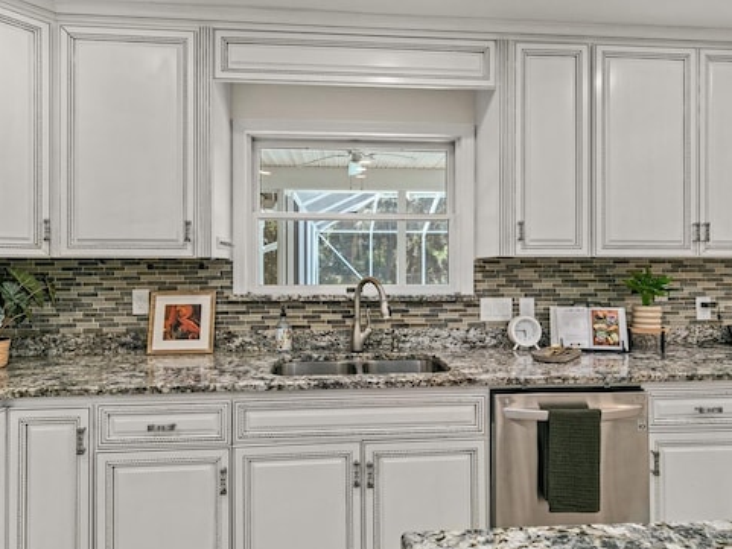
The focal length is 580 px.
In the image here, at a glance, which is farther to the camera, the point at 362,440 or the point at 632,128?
the point at 632,128

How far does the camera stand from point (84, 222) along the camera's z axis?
2345 mm

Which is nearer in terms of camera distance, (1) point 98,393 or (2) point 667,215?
(1) point 98,393

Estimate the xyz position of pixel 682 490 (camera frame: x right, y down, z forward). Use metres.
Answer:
(1.21, 0.83, 2.24)

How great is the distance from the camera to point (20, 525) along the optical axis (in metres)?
1.99

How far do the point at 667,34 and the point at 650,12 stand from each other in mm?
195

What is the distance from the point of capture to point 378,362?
8.61ft

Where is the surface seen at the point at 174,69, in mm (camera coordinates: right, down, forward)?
(-784, -841, 2386)

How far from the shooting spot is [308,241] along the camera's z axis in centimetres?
289

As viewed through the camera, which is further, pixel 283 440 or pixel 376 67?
pixel 376 67

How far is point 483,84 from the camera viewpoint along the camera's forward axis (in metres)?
2.52

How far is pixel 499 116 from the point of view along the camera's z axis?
8.35 feet

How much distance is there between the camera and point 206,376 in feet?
7.09

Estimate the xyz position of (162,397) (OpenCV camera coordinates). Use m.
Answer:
(-0.71, 0.43, 2.05)

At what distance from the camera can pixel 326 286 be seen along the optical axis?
2.87 metres

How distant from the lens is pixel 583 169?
99.9 inches

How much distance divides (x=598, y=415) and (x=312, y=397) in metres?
1.03

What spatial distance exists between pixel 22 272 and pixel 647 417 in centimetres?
256

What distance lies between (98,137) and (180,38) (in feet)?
1.72

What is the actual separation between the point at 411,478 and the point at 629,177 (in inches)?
62.7

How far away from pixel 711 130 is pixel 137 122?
2.47m
